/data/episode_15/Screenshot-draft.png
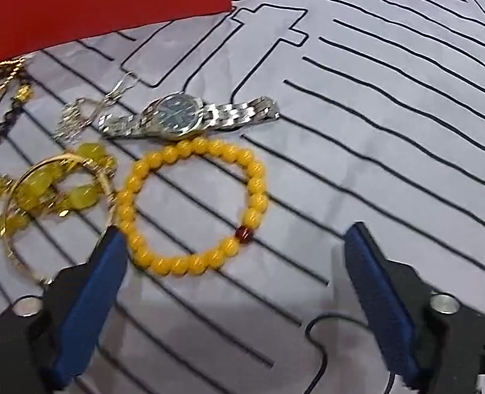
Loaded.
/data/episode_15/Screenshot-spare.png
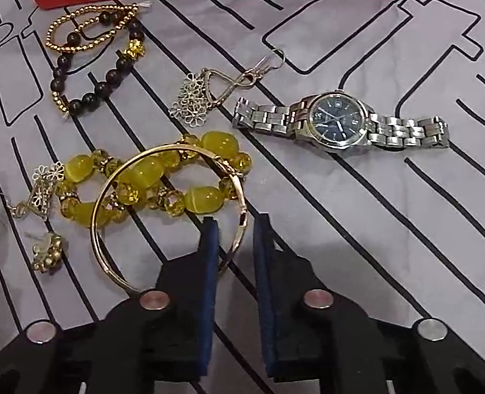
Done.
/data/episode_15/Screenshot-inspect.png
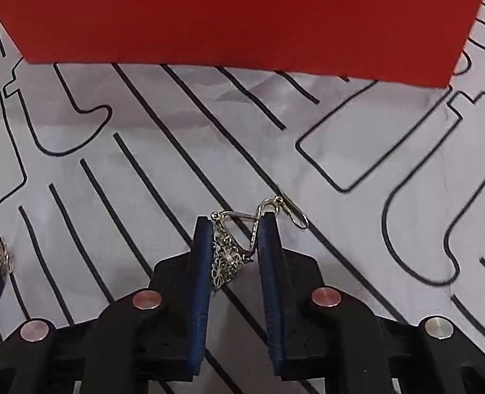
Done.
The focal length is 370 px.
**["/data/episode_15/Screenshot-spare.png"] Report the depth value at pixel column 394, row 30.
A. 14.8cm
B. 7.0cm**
A. 14.8cm

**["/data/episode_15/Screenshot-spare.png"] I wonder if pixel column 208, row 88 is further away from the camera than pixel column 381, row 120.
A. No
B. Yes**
B. Yes

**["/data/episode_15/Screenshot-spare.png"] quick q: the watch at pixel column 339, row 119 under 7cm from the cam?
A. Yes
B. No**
B. No

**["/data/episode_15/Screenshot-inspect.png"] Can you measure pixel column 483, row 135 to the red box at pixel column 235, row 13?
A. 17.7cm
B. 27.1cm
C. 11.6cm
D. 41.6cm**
C. 11.6cm

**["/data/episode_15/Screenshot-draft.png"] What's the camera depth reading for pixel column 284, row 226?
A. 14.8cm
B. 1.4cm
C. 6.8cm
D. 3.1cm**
A. 14.8cm

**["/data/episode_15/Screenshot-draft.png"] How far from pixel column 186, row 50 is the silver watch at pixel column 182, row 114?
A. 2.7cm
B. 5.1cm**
B. 5.1cm

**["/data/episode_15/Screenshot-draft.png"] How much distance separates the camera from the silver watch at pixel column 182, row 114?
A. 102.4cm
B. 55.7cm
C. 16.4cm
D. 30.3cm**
C. 16.4cm

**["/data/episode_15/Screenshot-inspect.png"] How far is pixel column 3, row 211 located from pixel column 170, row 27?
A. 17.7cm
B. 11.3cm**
B. 11.3cm

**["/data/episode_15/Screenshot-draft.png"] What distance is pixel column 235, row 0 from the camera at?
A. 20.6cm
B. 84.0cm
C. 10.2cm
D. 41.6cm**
A. 20.6cm

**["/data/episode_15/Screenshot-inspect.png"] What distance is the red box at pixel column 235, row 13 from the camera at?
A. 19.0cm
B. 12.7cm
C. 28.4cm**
B. 12.7cm

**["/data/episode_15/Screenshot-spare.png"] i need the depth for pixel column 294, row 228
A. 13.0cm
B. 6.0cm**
A. 13.0cm

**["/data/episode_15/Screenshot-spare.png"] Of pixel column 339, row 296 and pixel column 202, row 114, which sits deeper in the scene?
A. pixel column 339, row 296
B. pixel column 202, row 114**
B. pixel column 202, row 114

